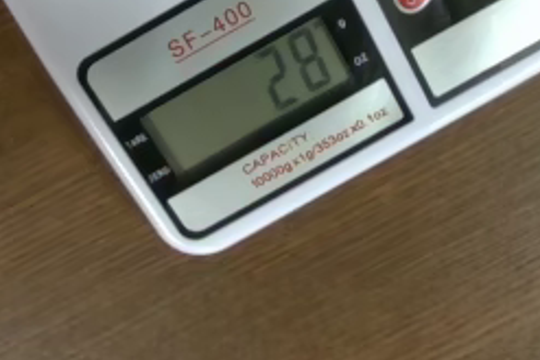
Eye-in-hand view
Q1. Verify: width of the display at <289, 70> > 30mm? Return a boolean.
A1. false

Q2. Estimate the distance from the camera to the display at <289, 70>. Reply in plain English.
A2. About 180mm.

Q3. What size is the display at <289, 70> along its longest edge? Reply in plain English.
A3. Somewhere around 51mm.

